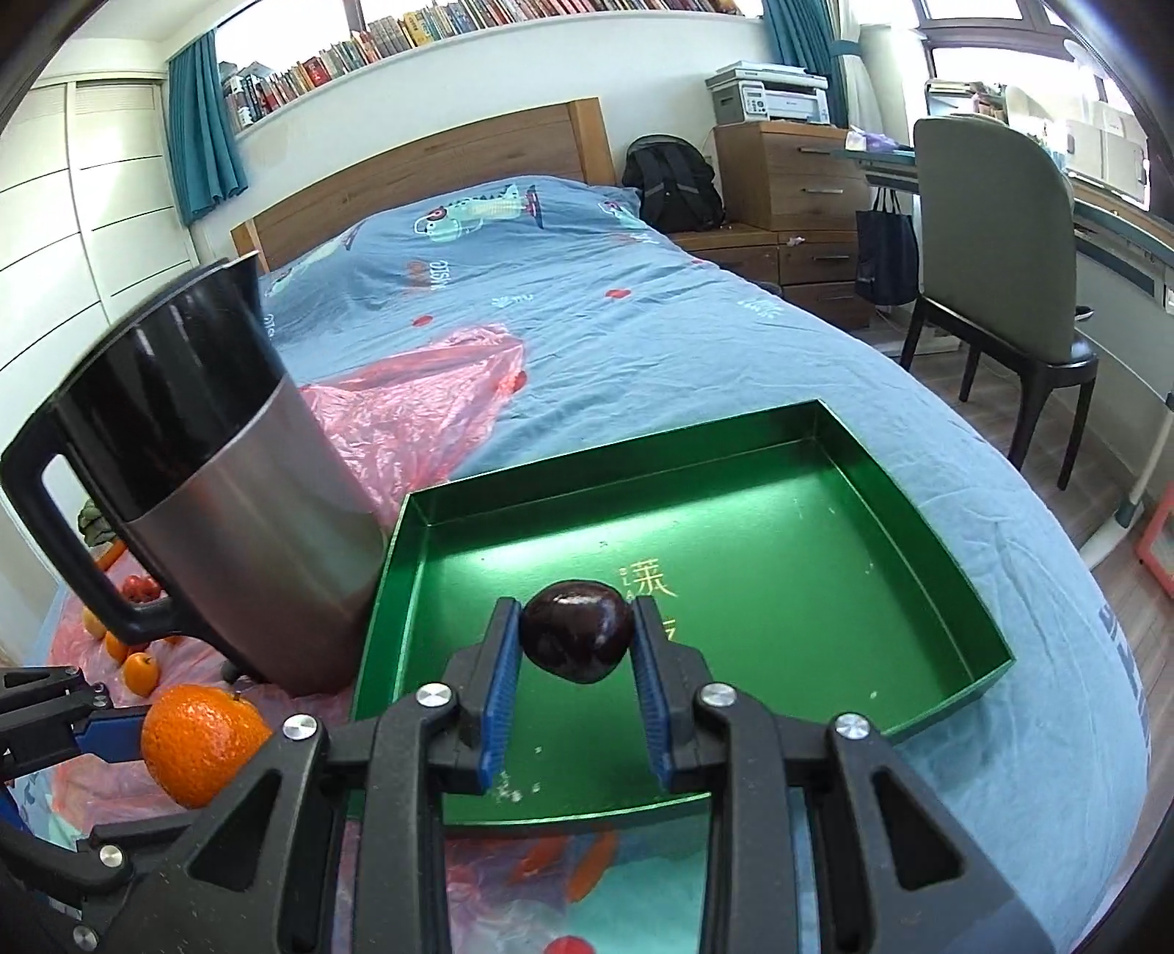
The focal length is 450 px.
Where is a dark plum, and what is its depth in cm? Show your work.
Pixel: (577, 641)
Edges: (525, 605), (626, 650)
Apparent size = √((626 − 525)² + (650 − 605)²) = 111 px
Real size ≈ 2.8 cm
Depth = focal length × real size / apparent size = 450 × 2.8 / 111 = 11.4 cm
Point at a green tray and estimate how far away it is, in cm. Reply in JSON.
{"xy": [771, 557], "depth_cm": 23.2}
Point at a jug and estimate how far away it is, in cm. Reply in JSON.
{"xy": [213, 500], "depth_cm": 15.2}
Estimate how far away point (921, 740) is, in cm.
13.0
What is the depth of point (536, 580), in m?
0.260
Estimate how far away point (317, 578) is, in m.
0.205
